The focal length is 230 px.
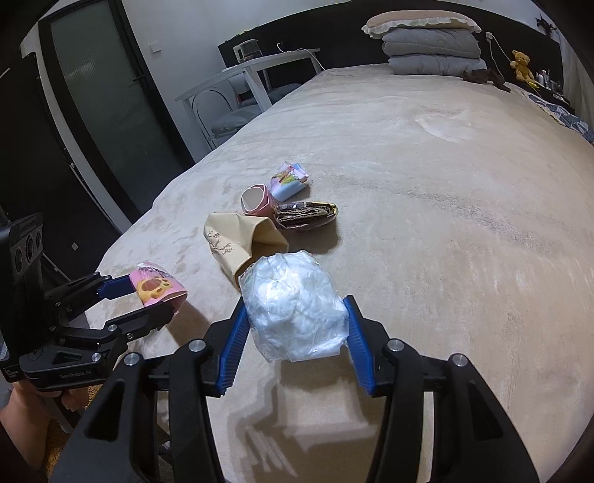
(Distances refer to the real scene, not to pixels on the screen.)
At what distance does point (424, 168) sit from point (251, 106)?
1.413 metres

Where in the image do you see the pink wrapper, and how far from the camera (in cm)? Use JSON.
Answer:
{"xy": [158, 288], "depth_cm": 15.1}

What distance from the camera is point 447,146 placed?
26.7cm

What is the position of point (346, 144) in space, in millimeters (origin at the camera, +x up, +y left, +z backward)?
(167, -86, -341)

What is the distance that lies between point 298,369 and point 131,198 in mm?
1559

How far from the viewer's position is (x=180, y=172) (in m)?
1.519

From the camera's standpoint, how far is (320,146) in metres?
0.360

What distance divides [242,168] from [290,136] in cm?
13.3

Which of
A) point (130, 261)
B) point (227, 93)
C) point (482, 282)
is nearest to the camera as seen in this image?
point (482, 282)

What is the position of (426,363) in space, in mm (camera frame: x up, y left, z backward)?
(-44, -50, -67)

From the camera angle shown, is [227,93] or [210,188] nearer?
[210,188]

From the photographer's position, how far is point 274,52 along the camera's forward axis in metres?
1.306

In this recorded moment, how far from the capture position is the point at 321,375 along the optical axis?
151 mm

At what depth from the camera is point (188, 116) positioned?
108.5cm

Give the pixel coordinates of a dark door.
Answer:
[93,103]

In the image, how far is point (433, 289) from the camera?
0.520 feet

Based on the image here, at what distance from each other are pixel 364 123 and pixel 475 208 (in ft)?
0.985

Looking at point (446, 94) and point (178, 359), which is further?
point (446, 94)

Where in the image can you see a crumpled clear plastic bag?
[293,308]

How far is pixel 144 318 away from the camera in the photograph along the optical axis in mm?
126
